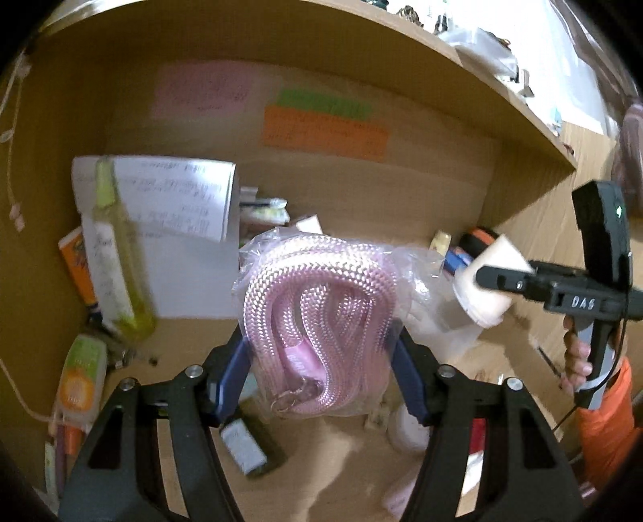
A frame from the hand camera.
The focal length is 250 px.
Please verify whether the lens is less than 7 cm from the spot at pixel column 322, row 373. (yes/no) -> No.
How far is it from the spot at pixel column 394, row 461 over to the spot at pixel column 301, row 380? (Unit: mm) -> 176 mm.
